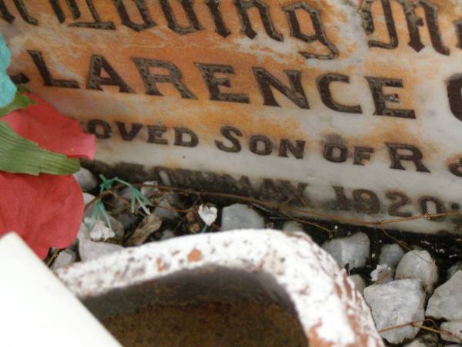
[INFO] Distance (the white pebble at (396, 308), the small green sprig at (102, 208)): 18 cm
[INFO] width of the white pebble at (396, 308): 3 cm
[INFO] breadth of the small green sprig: 4 cm
